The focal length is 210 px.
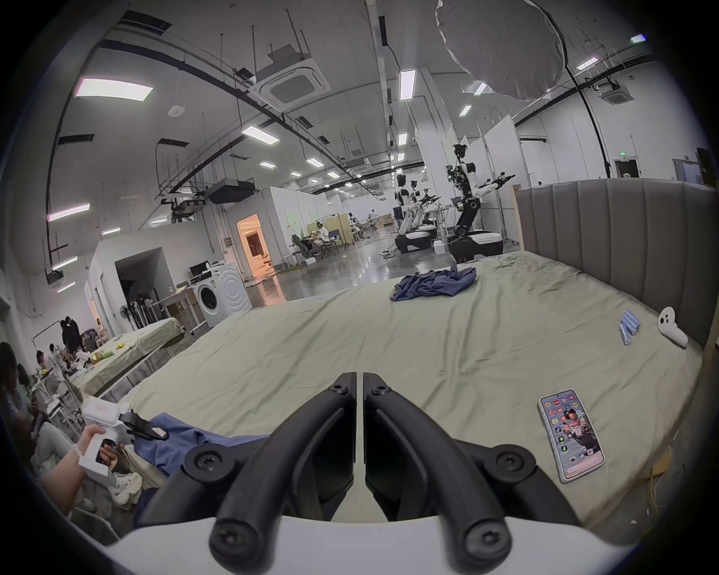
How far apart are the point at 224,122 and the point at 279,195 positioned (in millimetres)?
3270

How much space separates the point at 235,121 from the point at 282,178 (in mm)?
2948

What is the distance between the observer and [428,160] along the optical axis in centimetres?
520.4

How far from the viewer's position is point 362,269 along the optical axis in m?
3.90

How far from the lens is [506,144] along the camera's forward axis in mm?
1904

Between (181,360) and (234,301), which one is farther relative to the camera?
(234,301)

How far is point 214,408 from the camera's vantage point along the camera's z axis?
1.368ft

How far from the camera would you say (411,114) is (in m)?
4.76

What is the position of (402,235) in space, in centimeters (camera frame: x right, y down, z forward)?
(85.6, -104.3, 409.9)

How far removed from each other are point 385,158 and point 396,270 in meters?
6.02

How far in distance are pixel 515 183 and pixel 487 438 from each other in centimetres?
311.8

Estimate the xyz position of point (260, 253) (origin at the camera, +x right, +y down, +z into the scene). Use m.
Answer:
(-3.638, -1.281, 7.237)

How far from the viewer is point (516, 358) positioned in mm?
343

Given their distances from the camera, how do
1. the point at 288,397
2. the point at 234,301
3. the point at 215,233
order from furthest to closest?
the point at 215,233
the point at 234,301
the point at 288,397

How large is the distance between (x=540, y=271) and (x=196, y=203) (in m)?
8.59

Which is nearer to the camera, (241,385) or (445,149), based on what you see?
(241,385)

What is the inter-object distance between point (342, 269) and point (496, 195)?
3.27 meters

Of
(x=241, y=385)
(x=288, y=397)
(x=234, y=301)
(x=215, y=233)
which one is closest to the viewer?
(x=288, y=397)

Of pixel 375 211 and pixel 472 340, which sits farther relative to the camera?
pixel 375 211

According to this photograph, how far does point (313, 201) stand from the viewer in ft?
24.08

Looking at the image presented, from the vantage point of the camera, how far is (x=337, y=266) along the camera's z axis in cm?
481.3

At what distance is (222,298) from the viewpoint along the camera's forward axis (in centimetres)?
252.8

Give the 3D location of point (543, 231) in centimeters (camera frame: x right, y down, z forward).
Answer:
(85.7, -26.3, 72.1)
